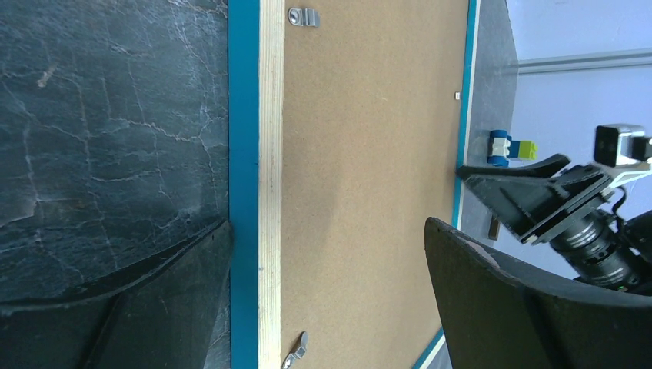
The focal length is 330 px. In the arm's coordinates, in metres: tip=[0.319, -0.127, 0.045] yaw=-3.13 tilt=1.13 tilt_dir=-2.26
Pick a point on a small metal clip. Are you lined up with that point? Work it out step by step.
Small metal clip: at (304, 17)
Where the gripper would land if lowered straight down: (280, 219)
Offset right in the picture ~ 0.015 m
Offset up in the picture ~ 0.100 m
Picture right, in the arm's axes = (cos(yaw), sin(yaw)) = (cos(-3.13), sin(-3.13)) = (-1.000, -0.012)
Picture up, in the arm's axes = (-sin(yaw), cos(yaw)) = (0.012, -1.000)
Move = offset right * picture right + offset up * picture up = 0.015 * (-1.000, -0.012) + 0.100 * (0.012, -1.000) = (-0.014, -0.100) m
Target = tip + move = (0.319, -0.127) + (-0.014, -0.100) = (0.305, -0.227) m
Distance to move = sqrt((-0.014)**2 + (-0.100)**2) = 0.101 m
Lined up (within 0.02 m)? 0.101 >= 0.02, so no
